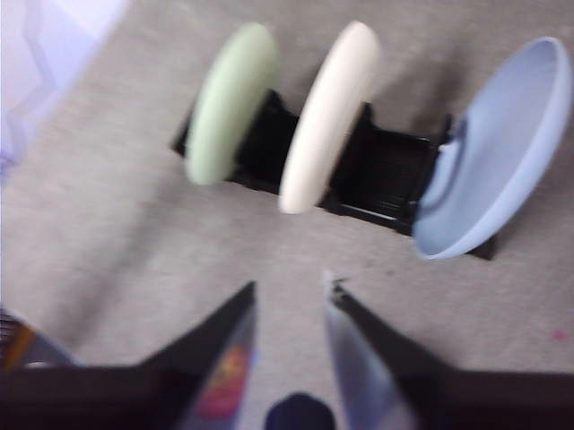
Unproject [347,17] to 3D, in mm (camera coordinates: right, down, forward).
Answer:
(80, -296, 612)

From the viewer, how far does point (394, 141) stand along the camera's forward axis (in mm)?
482

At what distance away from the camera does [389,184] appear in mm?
467

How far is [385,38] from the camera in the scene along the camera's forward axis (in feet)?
1.872

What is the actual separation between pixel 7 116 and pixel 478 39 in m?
0.873

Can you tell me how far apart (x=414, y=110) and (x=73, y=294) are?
1.797 feet

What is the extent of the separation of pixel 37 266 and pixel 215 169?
40.8 cm

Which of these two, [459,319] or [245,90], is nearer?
[459,319]

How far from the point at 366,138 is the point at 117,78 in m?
0.543

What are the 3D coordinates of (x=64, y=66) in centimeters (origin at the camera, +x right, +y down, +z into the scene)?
(-47.1, -30.2, 83.2)

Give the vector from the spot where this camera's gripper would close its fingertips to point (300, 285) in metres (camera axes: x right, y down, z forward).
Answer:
(0.008, 0.057, 0.332)

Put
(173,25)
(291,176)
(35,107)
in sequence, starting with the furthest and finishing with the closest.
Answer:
(35,107)
(173,25)
(291,176)

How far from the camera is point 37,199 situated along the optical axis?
2.376 feet

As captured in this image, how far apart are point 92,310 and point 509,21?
67.2 centimetres

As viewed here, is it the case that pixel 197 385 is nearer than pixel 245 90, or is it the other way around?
pixel 197 385

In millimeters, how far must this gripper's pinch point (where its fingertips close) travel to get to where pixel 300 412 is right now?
47

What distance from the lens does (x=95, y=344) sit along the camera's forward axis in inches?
21.65

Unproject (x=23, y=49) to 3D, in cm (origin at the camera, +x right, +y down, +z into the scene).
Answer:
(-51.8, -31.6, 77.5)

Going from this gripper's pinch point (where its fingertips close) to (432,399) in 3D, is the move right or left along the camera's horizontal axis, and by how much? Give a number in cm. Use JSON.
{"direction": "right", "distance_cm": 2.0}

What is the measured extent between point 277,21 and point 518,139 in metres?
0.471

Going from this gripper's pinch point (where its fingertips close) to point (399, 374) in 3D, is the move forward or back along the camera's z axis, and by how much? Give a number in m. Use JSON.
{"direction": "back", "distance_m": 0.058}

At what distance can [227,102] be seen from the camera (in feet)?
1.352

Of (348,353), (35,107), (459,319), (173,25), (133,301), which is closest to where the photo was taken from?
(348,353)

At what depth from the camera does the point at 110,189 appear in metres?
0.661

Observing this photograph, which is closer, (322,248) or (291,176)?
(291,176)

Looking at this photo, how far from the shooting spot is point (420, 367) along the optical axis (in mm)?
81

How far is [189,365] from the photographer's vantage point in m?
0.079
